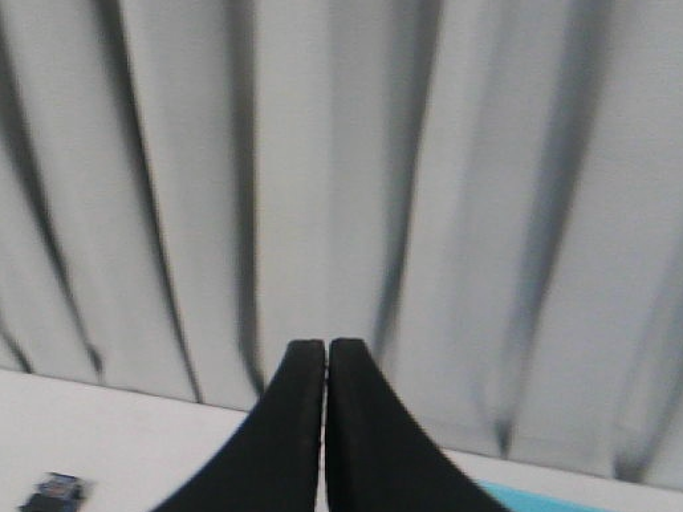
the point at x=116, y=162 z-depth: 21.5in
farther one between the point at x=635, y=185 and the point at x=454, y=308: the point at x=454, y=308
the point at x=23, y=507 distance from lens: 23.4in
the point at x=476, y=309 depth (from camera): 21.8in
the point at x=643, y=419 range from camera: 23.9in
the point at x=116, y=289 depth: 25.1in
